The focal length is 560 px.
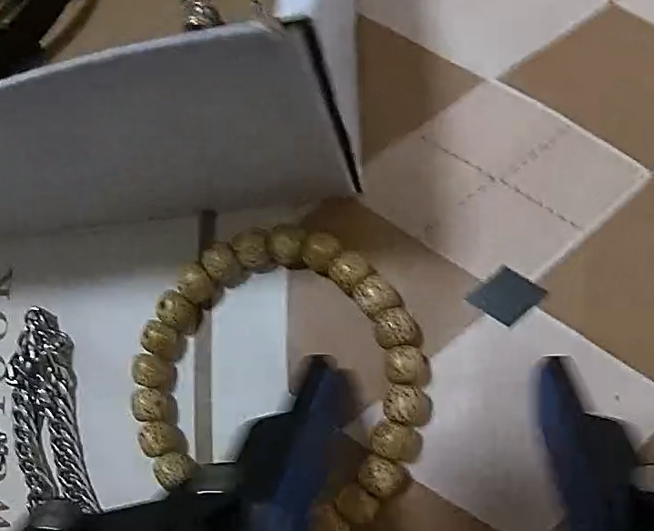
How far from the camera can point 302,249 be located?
13.8 cm

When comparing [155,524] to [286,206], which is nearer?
[155,524]

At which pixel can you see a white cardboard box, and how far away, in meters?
[76,148], 0.107 meters

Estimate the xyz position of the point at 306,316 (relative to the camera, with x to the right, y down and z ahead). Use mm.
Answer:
(-5, 12, 137)

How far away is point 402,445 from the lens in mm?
124

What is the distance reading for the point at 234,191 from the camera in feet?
0.442

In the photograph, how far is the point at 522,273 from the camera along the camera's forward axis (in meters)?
0.129

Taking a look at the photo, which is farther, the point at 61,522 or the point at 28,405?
the point at 28,405

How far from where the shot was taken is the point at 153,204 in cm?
14.0

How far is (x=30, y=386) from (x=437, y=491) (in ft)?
0.383

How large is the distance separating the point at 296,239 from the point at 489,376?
0.188 feet

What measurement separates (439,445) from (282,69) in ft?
0.289

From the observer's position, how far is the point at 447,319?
13.0 cm

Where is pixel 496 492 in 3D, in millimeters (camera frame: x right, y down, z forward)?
(37, 53, 118)

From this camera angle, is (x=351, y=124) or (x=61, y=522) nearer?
(x=61, y=522)

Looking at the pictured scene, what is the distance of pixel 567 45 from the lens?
141 mm

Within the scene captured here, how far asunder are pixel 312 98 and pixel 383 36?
0.072 m

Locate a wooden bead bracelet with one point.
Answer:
(167,330)

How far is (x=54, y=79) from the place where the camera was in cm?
8.2
